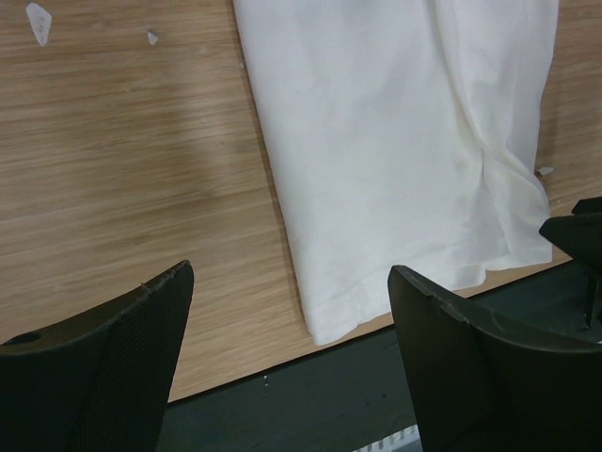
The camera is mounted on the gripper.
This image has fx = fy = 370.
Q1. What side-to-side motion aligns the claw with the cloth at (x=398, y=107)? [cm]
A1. right by 6.6

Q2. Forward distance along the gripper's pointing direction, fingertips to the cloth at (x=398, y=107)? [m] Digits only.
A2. 0.129

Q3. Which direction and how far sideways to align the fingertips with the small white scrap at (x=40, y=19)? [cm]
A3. left by 11.2

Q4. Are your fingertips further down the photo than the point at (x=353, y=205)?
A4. yes

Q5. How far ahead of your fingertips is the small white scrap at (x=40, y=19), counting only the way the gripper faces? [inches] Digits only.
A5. 3.8

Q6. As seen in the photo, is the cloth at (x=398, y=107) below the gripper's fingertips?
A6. no

